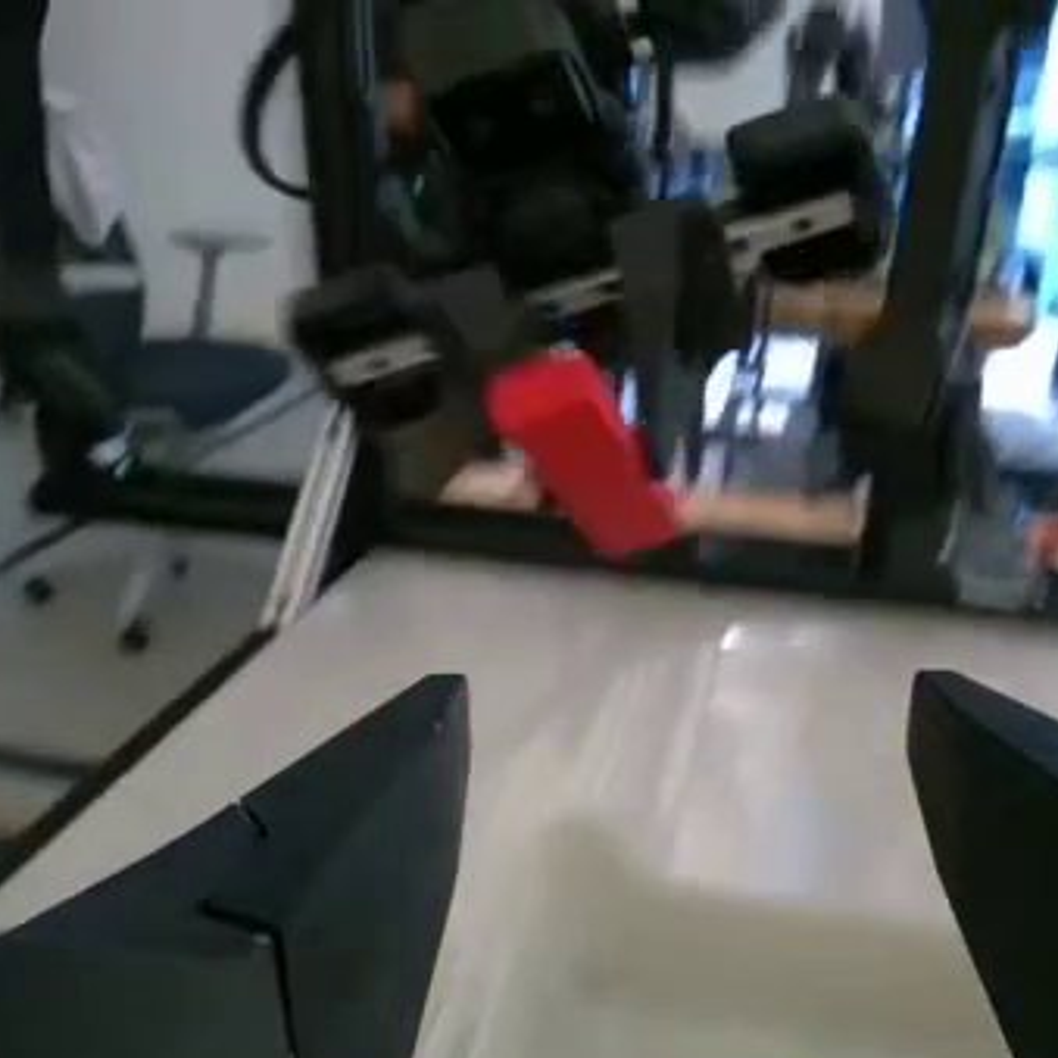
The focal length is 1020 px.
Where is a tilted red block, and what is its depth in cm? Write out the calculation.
Pixel: (585, 460)
Edges: (524, 359), (635, 555)
Apparent size = √((635 − 524)² + (555 − 359)²) = 225 px
True size ≈ 5.9 cm
Distance from the camera = focal length × true size / apparent size = 1020 × 5.9 / 225 = 26.7 cm
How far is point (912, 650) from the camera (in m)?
0.600
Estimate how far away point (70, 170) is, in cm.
213.9
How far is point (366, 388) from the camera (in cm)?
33.9
